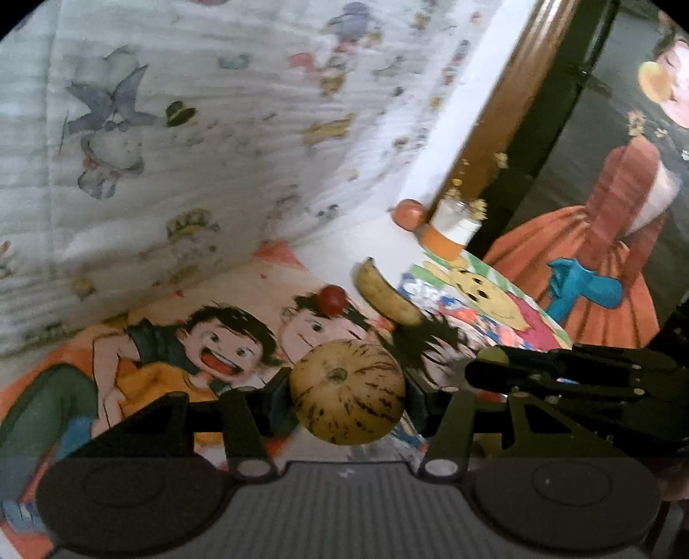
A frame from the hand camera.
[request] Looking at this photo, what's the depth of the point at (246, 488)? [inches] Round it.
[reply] Maybe 2in.
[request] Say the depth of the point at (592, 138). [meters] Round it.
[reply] 0.56m, roughly.
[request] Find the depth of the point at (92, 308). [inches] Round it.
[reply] Roughly 6in.
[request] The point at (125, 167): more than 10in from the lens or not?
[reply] no
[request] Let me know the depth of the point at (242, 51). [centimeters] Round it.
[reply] It's about 13cm away.
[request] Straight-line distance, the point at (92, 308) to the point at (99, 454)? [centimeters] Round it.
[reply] They're about 14cm apart.
